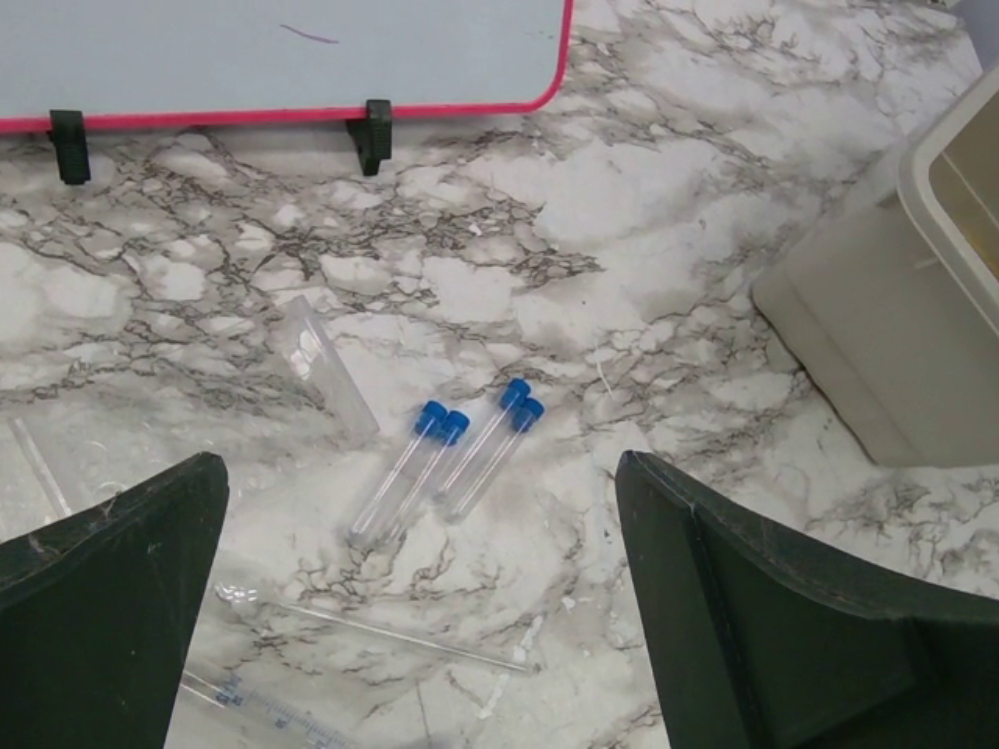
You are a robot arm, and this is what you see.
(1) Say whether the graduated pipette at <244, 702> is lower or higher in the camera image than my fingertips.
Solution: lower
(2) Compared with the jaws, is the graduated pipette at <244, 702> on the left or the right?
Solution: left
